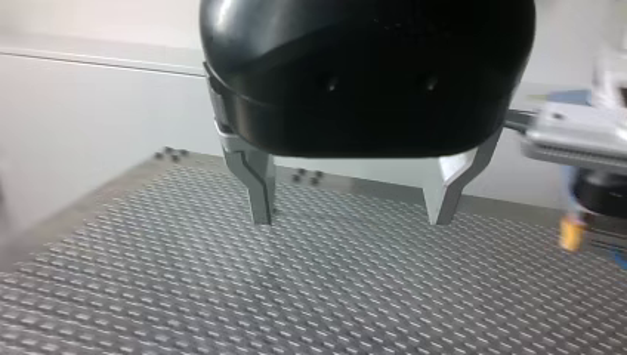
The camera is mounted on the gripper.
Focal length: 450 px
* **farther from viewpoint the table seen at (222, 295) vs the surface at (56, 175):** The surface at (56, 175).
